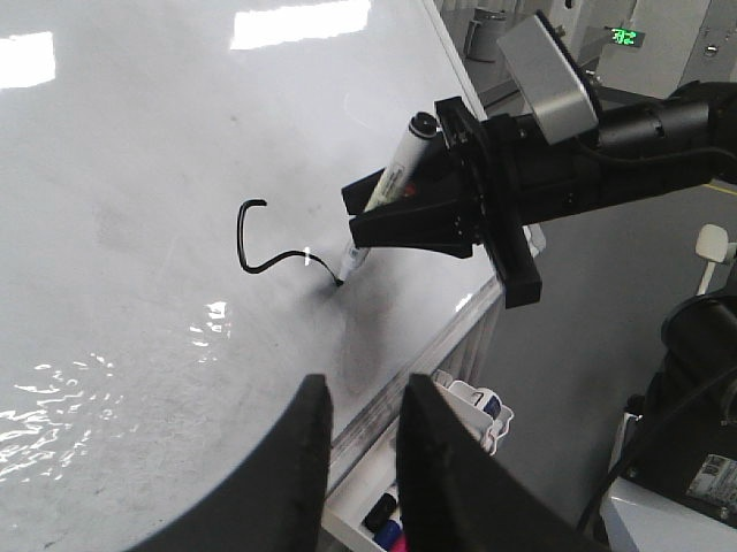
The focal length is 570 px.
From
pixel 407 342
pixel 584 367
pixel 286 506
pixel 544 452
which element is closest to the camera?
pixel 286 506

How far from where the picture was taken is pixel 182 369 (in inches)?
11.39

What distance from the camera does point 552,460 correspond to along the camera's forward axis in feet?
5.009

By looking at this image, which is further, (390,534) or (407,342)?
(390,534)

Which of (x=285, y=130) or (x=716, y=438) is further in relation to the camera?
(x=716, y=438)

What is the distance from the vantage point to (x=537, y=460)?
1.513m

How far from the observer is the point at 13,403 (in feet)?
0.764

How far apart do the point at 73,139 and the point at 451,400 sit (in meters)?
0.459

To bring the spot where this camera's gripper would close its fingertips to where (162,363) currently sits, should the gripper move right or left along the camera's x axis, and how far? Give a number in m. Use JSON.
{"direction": "left", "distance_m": 0.102}

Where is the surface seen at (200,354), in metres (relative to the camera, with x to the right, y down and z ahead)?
(-0.089, 0.054, 0.299)

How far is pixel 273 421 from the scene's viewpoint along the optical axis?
1.048ft

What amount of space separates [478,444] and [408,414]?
0.016 m

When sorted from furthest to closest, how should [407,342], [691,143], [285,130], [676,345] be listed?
1. [676,345]
2. [407,342]
3. [285,130]
4. [691,143]

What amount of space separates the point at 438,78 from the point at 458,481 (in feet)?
1.767

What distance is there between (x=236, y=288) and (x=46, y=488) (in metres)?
0.133

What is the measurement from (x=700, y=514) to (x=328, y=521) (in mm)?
304

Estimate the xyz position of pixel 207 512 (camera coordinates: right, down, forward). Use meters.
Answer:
(-0.018, 0.030, 0.066)

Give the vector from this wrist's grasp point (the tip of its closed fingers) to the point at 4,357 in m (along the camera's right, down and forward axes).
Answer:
(-0.149, 0.010, 0.119)

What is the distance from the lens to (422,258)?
18.54 inches

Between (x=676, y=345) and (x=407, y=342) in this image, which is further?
(x=676, y=345)

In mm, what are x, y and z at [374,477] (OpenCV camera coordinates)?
(5, 207, 526)

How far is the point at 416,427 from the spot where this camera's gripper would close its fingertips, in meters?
0.025

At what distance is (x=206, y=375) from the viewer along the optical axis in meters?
0.298

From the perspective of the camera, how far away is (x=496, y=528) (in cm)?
6.6

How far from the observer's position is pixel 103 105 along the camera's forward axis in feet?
0.977

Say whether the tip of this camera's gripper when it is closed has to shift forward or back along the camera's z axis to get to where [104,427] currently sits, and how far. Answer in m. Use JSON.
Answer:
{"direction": "forward", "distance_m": 0.139}

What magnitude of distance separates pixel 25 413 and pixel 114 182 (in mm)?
117
